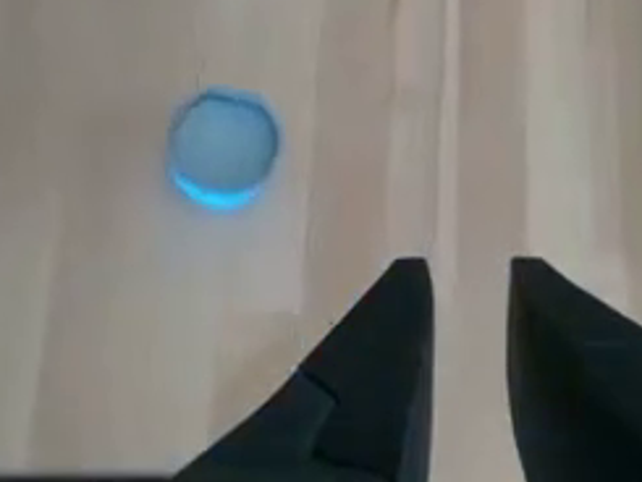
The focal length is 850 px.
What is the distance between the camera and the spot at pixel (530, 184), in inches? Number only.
21.5
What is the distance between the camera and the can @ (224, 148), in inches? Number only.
19.5
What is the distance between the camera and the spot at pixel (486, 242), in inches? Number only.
20.9
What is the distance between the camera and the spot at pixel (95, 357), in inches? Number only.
18.9
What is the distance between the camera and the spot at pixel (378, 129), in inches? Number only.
21.1
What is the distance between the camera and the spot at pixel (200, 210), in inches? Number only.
19.9
